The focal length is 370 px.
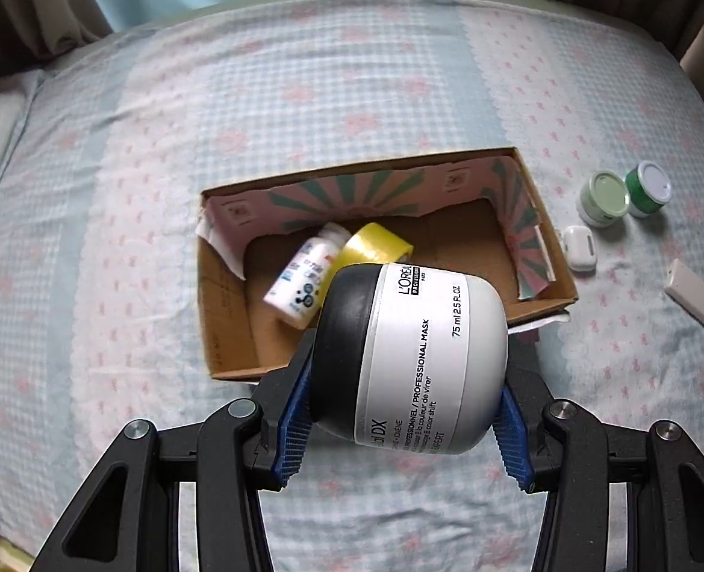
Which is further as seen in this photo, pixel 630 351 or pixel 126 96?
pixel 126 96

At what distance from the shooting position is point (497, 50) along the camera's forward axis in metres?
0.510

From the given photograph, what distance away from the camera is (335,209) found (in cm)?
39.7

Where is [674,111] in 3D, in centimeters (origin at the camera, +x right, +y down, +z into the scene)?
(64.6, -34.4, 47.0)

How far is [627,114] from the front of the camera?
467 mm

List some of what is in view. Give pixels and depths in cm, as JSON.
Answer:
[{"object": "open cardboard box", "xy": [235, 358], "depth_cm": 32.7}, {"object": "small white bottle", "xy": [307, 276], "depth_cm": 35.2}, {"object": "yellow tape roll", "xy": [377, 247], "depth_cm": 32.2}, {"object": "black lid", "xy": [341, 356], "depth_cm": 9.3}]

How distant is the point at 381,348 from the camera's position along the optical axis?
9.1 cm

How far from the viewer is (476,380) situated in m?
0.088

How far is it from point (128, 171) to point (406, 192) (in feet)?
1.370

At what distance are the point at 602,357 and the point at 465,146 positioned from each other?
330 millimetres

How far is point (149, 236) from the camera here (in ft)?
1.426

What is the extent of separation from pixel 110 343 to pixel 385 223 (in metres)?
0.381

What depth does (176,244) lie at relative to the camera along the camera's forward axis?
0.429 meters

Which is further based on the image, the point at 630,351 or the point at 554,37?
the point at 554,37

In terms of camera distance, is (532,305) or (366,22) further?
(366,22)

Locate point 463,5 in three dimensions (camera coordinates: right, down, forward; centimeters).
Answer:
(20.0, -54.7, 54.4)

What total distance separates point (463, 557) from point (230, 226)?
437 mm

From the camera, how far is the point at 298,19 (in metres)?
0.548
